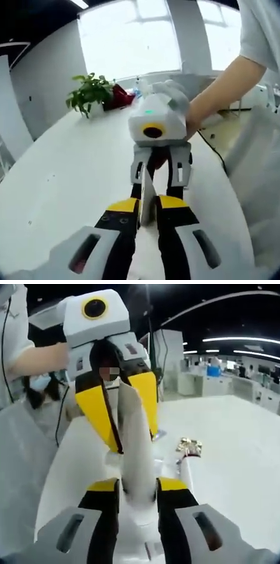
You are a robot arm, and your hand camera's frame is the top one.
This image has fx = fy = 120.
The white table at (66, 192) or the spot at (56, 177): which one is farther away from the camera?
The spot at (56, 177)

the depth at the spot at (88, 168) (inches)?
Approx. 16.3 in

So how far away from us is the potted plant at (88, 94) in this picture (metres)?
Approx. 0.745 m

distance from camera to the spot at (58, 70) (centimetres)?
Approx. 186.9 cm

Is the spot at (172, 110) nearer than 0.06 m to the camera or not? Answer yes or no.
No

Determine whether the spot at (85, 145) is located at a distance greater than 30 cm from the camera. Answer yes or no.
Yes

